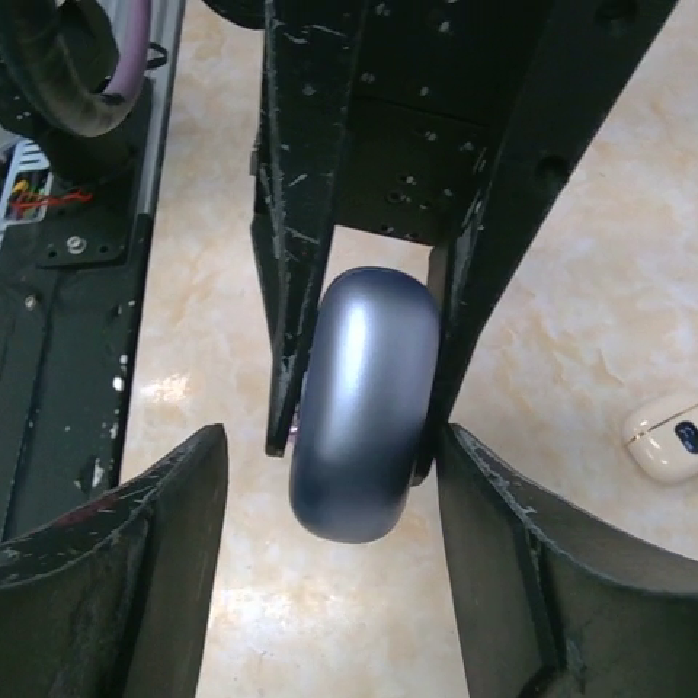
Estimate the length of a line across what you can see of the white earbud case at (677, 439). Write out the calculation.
Actual size ~ 4.4 cm
Opposite edges: (658, 399), (695, 474)
Apparent size = sqrt((695 - 658)**2 + (474 - 399)**2) = 84 px
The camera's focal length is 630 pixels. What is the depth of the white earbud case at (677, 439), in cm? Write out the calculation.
Depth = focal length * actual size / apparent size = 630 * 4.4 / 84 = 33.0 cm
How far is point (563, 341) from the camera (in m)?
0.401
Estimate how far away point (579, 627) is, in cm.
6.2
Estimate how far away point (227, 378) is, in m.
0.415
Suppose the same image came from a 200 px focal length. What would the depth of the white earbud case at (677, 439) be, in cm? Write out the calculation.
Depth = focal length * actual size / apparent size = 200 * 4.4 / 84 = 10.5 cm
